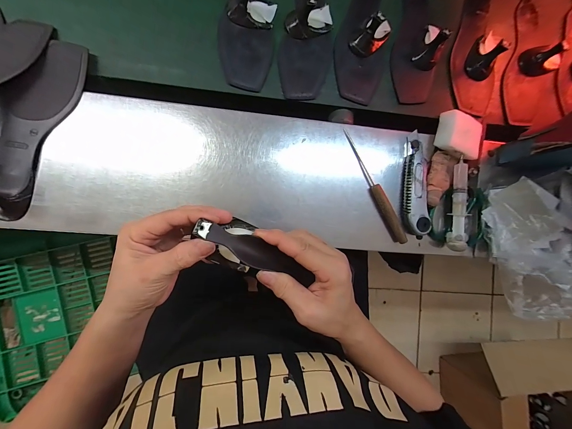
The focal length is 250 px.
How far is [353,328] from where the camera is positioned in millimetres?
255

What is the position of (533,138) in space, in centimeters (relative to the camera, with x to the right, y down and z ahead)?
(37.3, -11.4, 38.0)

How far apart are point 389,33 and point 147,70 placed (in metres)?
0.401

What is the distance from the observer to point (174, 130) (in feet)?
1.197

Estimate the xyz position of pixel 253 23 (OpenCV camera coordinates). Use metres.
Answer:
(-0.051, -0.302, 0.399)

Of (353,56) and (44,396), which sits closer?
(44,396)

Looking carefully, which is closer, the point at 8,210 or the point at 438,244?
the point at 8,210

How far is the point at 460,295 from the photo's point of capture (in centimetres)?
124.3

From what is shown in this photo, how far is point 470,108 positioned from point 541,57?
16.0cm

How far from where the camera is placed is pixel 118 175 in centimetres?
35.2

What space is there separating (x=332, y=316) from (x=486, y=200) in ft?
1.152

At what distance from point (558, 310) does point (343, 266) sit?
414 mm

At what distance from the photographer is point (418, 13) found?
1.462ft

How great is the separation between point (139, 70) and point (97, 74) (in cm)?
5.8

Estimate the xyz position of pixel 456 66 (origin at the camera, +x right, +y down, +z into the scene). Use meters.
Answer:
(0.309, -0.268, 0.456)

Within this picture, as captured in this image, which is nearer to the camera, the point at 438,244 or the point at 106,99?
the point at 106,99

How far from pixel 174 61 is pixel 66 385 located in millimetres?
431

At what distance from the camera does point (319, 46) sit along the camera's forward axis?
414 millimetres

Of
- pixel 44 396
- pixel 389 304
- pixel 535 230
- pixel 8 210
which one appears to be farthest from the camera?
pixel 389 304

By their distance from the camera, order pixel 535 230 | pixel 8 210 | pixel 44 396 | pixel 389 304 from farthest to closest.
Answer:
pixel 389 304
pixel 535 230
pixel 8 210
pixel 44 396

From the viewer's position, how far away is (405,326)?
4.161 ft

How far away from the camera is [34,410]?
0.798 feet

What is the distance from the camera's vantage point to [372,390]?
233 mm
